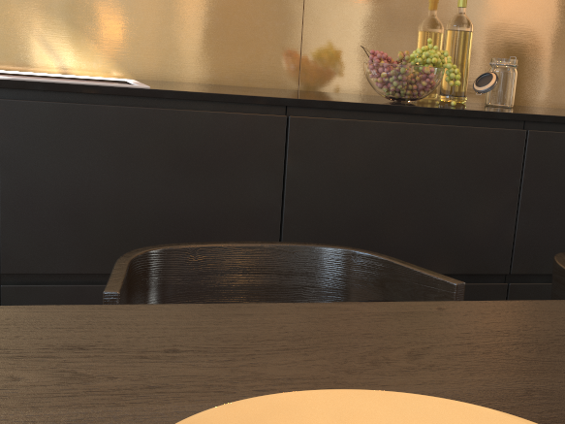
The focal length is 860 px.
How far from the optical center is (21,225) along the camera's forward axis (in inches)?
75.1

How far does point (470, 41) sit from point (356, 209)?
2.90ft

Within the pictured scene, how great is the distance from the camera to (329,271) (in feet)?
4.72

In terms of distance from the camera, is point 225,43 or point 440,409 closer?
point 440,409

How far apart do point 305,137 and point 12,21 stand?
3.28 ft

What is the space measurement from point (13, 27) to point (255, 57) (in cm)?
69

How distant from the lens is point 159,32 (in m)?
2.59

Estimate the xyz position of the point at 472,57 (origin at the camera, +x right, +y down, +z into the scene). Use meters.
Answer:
(0.63, -0.51, 2.84)

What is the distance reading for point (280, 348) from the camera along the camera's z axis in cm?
87

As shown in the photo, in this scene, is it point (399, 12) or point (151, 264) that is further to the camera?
point (399, 12)

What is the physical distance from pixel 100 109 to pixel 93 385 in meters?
1.24

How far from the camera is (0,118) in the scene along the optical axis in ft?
6.11

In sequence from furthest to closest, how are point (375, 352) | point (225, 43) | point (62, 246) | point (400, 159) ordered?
point (225, 43)
point (400, 159)
point (62, 246)
point (375, 352)

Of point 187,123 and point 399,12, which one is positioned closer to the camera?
point 187,123

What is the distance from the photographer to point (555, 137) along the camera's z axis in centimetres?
218

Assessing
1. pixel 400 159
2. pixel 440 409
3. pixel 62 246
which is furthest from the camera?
pixel 400 159

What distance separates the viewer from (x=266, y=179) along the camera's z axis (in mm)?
2021

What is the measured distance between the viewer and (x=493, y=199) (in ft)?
7.12

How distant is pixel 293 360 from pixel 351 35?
2.03 m

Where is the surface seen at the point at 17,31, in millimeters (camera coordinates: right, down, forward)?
(-740, -503, 2503)

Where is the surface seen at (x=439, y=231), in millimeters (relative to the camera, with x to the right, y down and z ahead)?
(398, 49, 2151)

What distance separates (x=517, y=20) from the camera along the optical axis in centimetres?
286

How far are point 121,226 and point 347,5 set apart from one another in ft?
3.80
